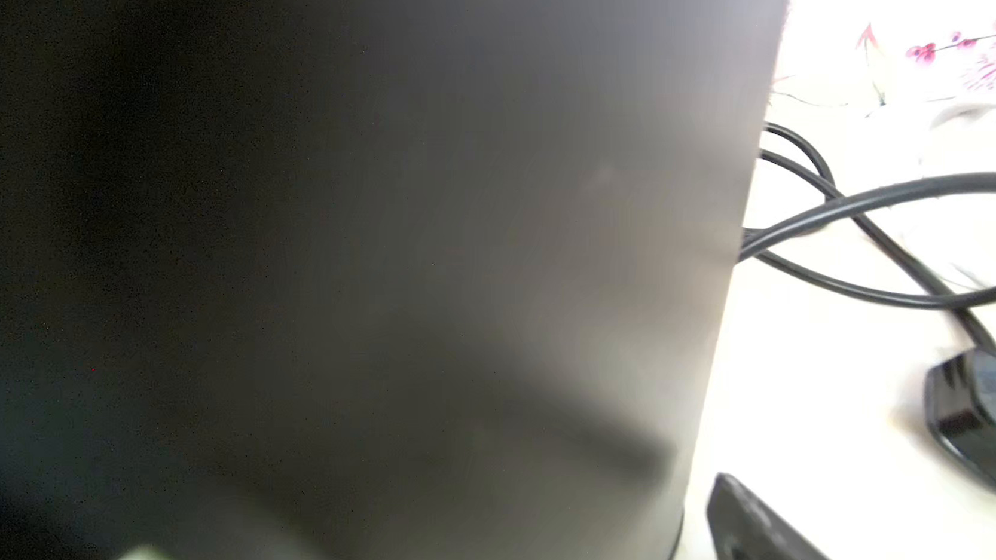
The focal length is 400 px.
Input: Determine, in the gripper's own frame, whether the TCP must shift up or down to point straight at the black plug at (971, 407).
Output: down
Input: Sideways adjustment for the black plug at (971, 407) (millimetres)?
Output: 173 mm right
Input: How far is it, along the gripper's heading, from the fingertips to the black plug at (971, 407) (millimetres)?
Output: 52 mm
